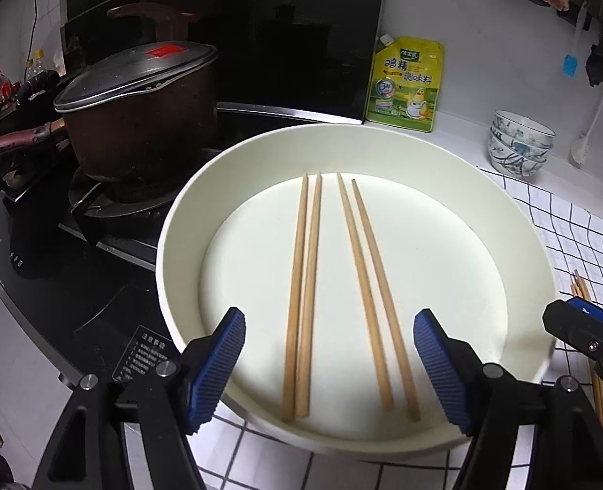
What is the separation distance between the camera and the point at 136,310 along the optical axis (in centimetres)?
22.0

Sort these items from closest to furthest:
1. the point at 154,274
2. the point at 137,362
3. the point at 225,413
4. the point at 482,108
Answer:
the point at 225,413 → the point at 137,362 → the point at 154,274 → the point at 482,108

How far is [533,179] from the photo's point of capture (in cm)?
40.3

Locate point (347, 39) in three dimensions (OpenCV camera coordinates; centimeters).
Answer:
(6.4, -32.5, 36.6)

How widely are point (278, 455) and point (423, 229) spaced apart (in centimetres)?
23.3

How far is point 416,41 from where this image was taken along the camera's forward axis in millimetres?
388

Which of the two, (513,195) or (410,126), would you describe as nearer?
(513,195)

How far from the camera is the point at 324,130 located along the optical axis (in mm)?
279

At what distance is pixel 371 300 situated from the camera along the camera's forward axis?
0.671ft

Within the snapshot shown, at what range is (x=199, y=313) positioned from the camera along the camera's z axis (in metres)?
0.20

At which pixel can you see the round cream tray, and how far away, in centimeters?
(525,224), 19.4 centimeters

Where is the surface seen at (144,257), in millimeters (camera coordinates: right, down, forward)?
(-157, 13, 256)

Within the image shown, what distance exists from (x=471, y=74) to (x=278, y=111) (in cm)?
37.3

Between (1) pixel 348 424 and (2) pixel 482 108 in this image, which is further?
(2) pixel 482 108

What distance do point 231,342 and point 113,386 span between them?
4.9cm

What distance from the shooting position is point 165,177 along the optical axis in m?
0.27

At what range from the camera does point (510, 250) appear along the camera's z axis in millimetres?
212

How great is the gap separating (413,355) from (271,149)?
0.22 m
